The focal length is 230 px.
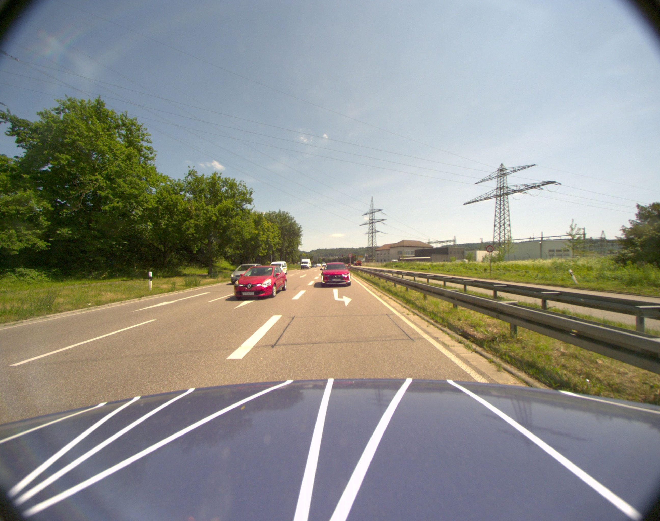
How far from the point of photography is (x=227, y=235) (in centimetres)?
2229

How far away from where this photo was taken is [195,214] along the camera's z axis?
19.1 metres

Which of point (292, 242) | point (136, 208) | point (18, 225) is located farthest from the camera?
point (292, 242)

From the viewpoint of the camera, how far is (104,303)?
979 centimetres

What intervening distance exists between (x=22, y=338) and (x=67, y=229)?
15835 mm

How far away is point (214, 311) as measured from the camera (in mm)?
8434

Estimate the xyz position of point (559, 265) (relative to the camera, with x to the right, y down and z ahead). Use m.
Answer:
(22.26, 0.20, 22.65)

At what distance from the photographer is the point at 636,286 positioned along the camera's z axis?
12.5 m

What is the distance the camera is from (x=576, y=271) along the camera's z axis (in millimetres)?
17343

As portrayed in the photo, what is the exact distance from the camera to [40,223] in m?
16.1

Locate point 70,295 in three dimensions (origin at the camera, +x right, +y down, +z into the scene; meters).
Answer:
(-11.55, 1.42, 10.26)

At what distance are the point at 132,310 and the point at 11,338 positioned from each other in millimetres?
3167

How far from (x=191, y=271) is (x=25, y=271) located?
17167mm

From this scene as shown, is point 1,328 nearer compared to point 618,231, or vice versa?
point 1,328

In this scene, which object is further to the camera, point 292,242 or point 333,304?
point 292,242

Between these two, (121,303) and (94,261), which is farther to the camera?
(94,261)

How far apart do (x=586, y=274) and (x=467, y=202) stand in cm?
4990

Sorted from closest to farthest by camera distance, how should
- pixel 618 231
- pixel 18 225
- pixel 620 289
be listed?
1. pixel 620 289
2. pixel 18 225
3. pixel 618 231

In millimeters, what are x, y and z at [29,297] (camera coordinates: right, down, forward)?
(-11639, 1334, 8945)

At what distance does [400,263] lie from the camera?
203 feet

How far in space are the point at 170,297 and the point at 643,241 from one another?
109ft

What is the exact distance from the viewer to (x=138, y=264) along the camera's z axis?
88.4ft

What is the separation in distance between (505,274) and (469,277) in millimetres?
3175
